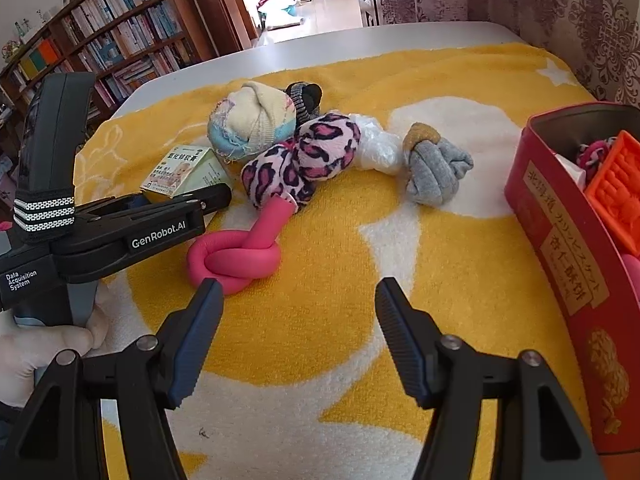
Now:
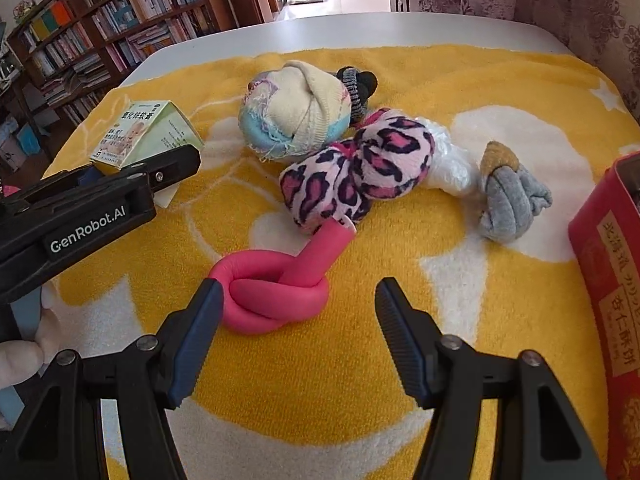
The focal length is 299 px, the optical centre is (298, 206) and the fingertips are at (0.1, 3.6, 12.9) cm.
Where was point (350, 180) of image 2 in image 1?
[291, 167]
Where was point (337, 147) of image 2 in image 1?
[282, 144]
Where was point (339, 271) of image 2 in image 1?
[291, 241]
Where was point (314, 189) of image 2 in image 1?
[264, 176]
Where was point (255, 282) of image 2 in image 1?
[221, 252]
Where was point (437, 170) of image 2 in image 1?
[366, 152]
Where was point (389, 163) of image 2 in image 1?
[318, 148]
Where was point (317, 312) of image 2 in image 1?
[271, 273]
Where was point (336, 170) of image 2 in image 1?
[280, 161]
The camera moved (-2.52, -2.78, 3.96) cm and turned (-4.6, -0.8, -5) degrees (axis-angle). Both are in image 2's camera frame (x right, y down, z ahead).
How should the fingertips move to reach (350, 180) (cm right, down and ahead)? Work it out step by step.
Same point in image 1: (291, 167)
Lens distortion: small
Without the rotation = (291, 167) rotated by (4.6, 0.8, 5) degrees = (300, 142)
Disparity in x = 300 - 350 = -50 px
Pixels from centre = 300 - 298 = 2 px
Depth = (focal length * move right - pixels from centre * move ahead) / disparity = (299 * (-2.52) - 2 * 3.96) / (-50) = (-753.48 - 7.92) / (-50) = -761.4 / (-50) = 15.2 cm
Right of the camera = (x - centre x) * depth / focal length = (350 - 298) * 15.2 / 299 = 2.6 cm
Down from the camera = (y - centre y) * depth / focal length = (180 - 206) * 15.2 / 299 = -1.3 cm
Offset = (right, down, depth) - fingertips = (2.6, -1.3, 15.2) - (0.1, 3.6, 12.9) = (2.5, -4.9, 2.3) cm
Would the fingertips close on that exact spot? no
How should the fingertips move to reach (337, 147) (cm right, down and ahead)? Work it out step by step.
Same point in image 1: (282, 144)
Lens distortion: small
Without the rotation = (282, 144) rotated by (4.6, 0.8, 5) degrees = (293, 118)
Disparity in x = 293 - 337 = -44 px
Pixels from centre = 293 - 298 = -5 px
Depth = (focal length * move right - pixels from centre * move ahead) / disparity = (299 * (-2.52) - (-5) * 3.96) / (-44) = (-753.48 - (-19.8)) / (-44) = -733.68 / (-44) = 16.7 cm
Right of the camera = (x - centre x) * depth / focal length = (337 - 298) * 16.7 / 299 = 2.2 cm
Down from the camera = (y - centre y) * depth / focal length = (147 - 206) * 16.7 / 299 = -3.3 cm
Offset = (right, down, depth) - fingertips = (2.2, -3.3, 16.7) - (0.1, 3.6, 12.9) = (2.1, -6.9, 3.8) cm
Would the fingertips close on that exact spot? no
